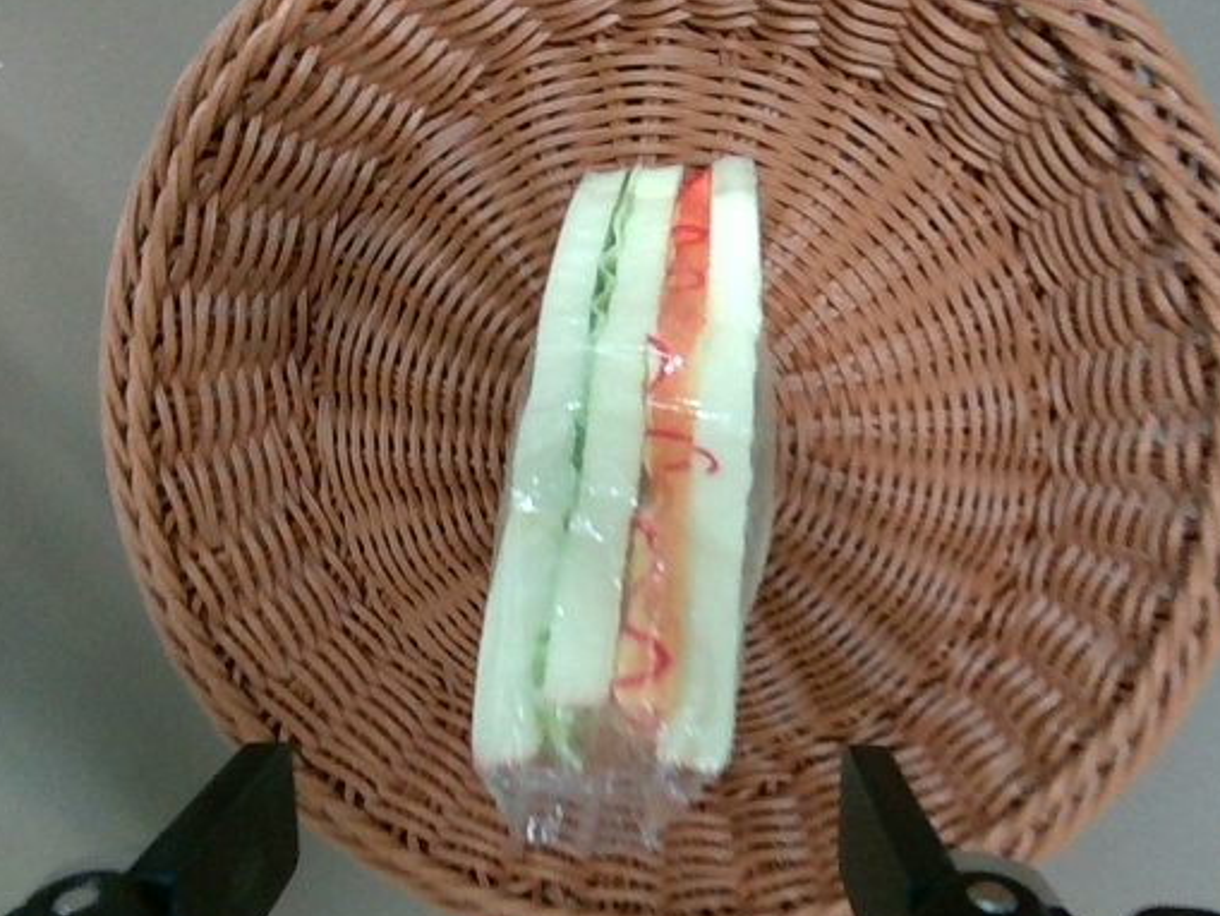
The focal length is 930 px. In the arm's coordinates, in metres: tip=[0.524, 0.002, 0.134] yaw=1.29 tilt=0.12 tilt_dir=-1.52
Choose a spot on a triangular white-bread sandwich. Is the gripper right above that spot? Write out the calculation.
Triangular white-bread sandwich: pixel (545, 459)
Spot straight below the gripper: (578, 750)
Gap right in the picture ≈ -0.011 m
Gap up in the picture ≈ 0.047 m
Picture right, in the arm's axes = (cos(yaw), sin(yaw)) = (cos(1.29), sin(1.29)) = (0.277, 0.961)
Picture up, in the arm's axes = (-sin(yaw), cos(yaw)) = (-0.961, 0.277)
Move = gap right * picture right + gap up * picture up = -0.011 * (0.277, 0.961) + 0.047 * (-0.961, 0.277) = (-0.048, 0.002) m
Target = tip + move = (0.524, 0.002) + (-0.048, 0.002) = (0.476, 0.004) m
Distance to move = sqrt((-0.048)^2 + 0.002^2) = 0.048 m
Lined up (within 0.02 m)? 0.048 >= 0.02, so no
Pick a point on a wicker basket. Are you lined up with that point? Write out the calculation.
Wicker basket: pixel (1024, 305)
Spot straight below the gripper: (578, 750)
Gap right in the picture ≈ 0.105 m
Gap up in the picture ≈ 0.073 m
Picture right, in the arm's axes = (cos(yaw), sin(yaw)) = (cos(1.29), sin(1.29)) = (0.277, 0.961)
Picture up, in the arm's axes = (-sin(yaw), cos(yaw)) = (-0.961, 0.277)
Move = gap right * picture right + gap up * picture up = 0.105 * (0.277, 0.961) + 0.073 * (-0.961, 0.277) = (-0.041, 0.121) m
Target = tip + move = (0.524, 0.002) + (-0.041, 0.121) = (0.483, 0.123) m
Distance to move = sqrt((-0.041)^2 + 0.121^2) = 0.128 m
Lined up (within 0.02 m)? 0.128 >= 0.02, so no
